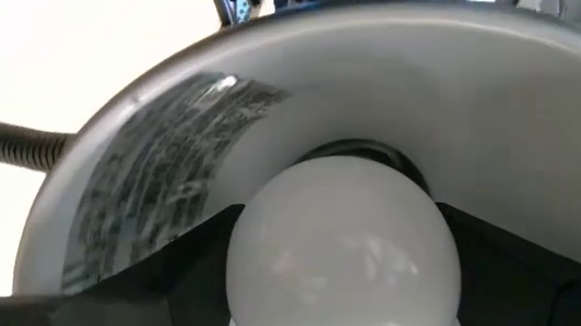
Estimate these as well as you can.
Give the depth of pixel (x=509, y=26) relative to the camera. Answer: 2.6 inches
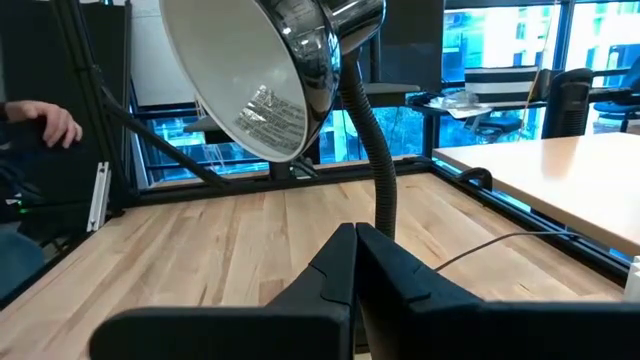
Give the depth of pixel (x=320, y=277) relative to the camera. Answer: 2.6 inches
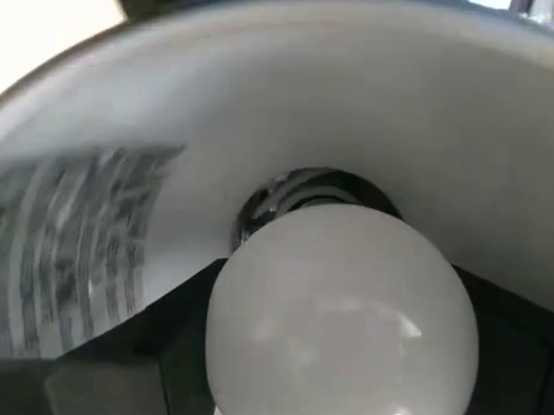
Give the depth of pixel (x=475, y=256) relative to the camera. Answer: 4.3 inches
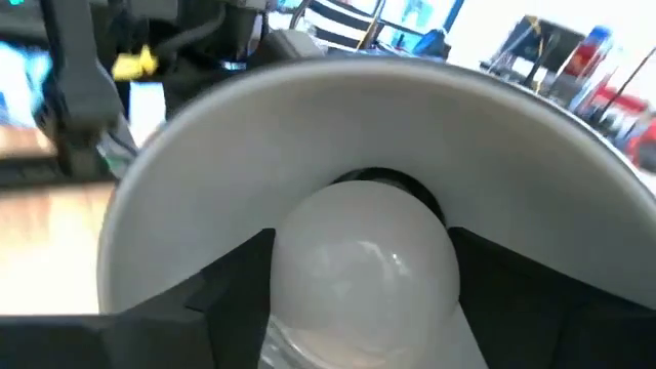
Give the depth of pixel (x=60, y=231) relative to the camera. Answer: 16.7 inches
